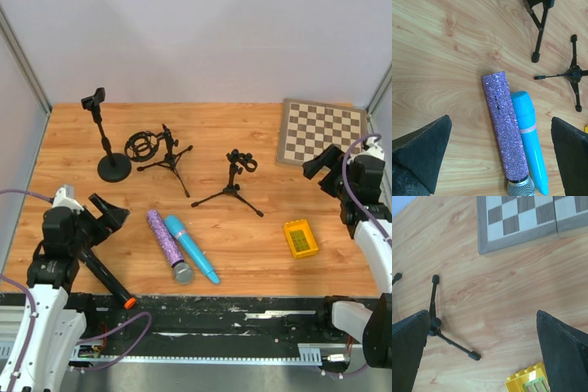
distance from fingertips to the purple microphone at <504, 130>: 14 cm.
